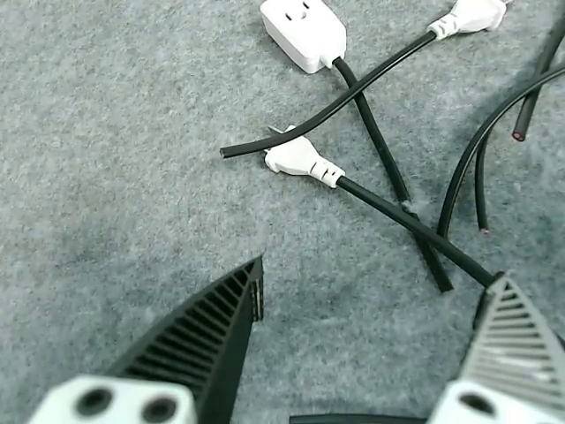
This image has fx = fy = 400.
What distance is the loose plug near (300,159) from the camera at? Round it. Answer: Its depth is about 0.19 m.
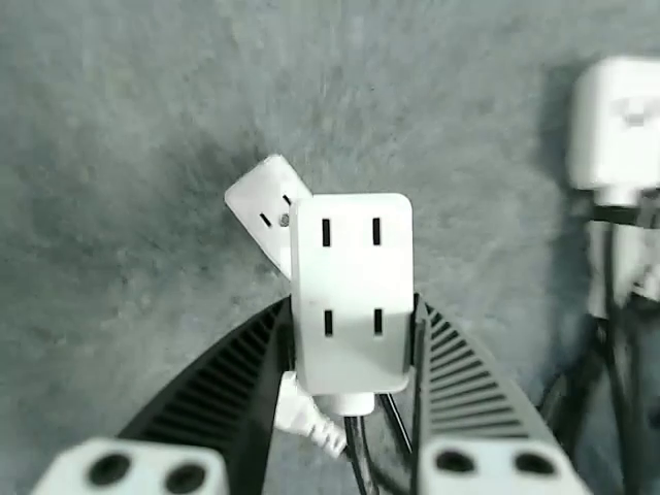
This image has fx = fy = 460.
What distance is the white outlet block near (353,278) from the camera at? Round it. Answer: Its depth is about 0.12 m.
